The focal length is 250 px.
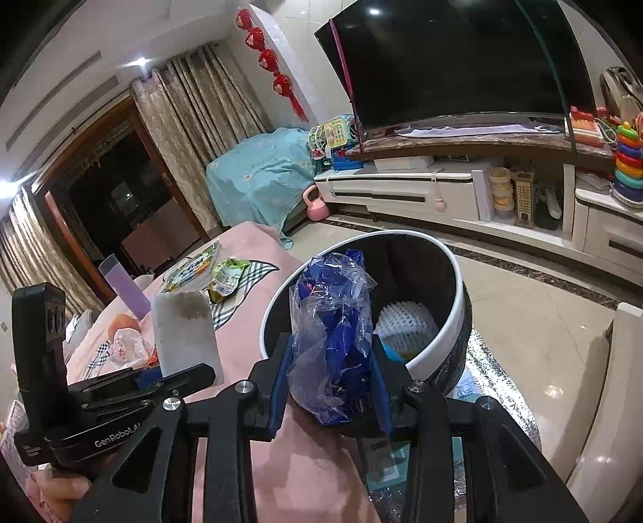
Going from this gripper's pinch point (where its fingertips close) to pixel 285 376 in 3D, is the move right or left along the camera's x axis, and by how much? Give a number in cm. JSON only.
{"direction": "left", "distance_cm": 1.8}

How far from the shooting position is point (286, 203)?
5.517 ft

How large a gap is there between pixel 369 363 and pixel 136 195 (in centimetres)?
410.6

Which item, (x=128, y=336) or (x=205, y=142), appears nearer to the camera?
(x=128, y=336)

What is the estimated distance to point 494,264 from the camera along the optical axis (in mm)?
782

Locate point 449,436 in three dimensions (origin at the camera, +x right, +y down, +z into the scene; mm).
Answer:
(35, 45, 53)

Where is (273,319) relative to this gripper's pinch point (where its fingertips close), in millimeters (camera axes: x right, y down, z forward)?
(-59, 10, 132)

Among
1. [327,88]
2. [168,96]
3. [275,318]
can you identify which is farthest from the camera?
[168,96]

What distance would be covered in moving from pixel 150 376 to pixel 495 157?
110.9cm

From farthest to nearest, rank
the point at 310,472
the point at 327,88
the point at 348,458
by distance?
the point at 327,88
the point at 348,458
the point at 310,472

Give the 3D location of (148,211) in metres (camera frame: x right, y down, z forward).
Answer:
(-2.704, -0.980, 2.964)

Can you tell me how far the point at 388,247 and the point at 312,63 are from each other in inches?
70.69

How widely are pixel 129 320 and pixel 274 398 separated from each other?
602mm

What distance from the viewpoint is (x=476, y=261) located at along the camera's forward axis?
0.838m

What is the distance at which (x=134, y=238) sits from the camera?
293.9 centimetres

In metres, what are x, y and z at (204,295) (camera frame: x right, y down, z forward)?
(-0.098, 0.016, 0.181)

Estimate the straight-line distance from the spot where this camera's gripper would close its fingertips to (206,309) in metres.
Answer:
0.108

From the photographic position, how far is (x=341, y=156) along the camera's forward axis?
141.2 centimetres

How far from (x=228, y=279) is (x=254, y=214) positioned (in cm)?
133.7

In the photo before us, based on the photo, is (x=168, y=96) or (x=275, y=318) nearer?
(x=275, y=318)

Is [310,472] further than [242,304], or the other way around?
[242,304]

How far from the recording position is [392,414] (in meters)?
0.069

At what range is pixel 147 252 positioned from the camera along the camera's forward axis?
3.123m

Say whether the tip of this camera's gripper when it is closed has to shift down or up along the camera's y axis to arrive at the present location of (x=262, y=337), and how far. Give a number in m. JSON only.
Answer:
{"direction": "down", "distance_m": 0.023}

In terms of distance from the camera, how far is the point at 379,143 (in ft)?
3.544

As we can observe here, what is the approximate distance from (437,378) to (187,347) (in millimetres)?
183

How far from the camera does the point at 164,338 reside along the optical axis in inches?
5.79
